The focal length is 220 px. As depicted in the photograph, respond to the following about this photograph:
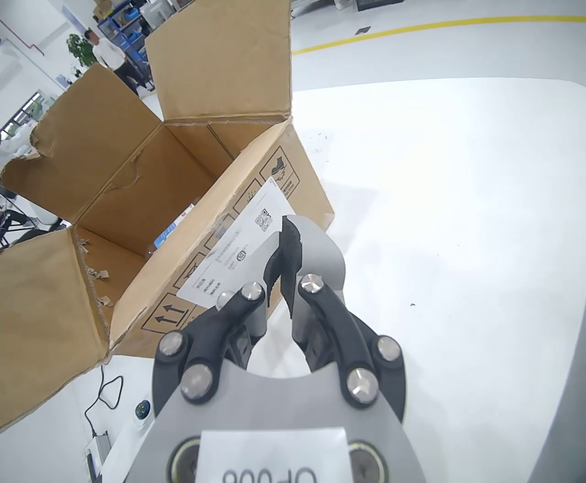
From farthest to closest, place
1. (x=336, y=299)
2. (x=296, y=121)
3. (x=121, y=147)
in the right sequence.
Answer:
(x=296, y=121) > (x=121, y=147) > (x=336, y=299)

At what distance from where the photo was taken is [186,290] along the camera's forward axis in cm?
17.5

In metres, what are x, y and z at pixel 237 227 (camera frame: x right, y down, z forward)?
(-0.041, -0.007, 0.189)

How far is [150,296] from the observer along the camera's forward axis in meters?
0.16

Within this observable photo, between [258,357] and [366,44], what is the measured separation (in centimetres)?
236.9

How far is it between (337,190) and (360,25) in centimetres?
255.7

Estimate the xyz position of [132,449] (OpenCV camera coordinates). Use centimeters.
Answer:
(-40.2, 56.7, 53.4)

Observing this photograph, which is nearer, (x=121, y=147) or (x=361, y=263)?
(x=361, y=263)

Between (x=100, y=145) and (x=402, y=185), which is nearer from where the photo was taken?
(x=402, y=185)

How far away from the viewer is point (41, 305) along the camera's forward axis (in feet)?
0.61

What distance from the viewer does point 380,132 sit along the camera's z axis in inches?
13.82

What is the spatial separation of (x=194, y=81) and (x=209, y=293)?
25.1cm

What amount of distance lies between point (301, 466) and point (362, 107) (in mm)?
482

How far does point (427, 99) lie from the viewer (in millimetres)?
339

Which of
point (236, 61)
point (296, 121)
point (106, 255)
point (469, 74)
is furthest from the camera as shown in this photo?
point (469, 74)

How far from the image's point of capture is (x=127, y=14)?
150.53 inches

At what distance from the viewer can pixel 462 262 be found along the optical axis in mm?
215

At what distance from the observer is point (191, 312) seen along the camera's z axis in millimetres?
186

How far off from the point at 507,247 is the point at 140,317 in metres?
0.33

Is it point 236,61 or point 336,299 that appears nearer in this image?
point 336,299

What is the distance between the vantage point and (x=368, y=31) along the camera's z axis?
1811mm

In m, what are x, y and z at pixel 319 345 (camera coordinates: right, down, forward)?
(0.012, 0.040, 0.080)

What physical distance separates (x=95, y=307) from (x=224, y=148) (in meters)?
0.24
